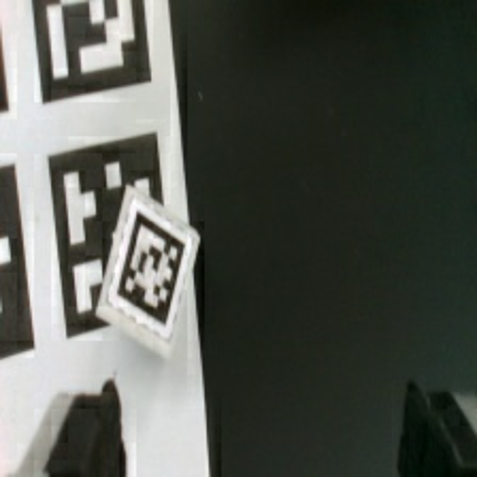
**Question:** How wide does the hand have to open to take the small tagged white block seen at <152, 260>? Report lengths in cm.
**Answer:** 2.9cm

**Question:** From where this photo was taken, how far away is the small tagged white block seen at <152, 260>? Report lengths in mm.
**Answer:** 131mm

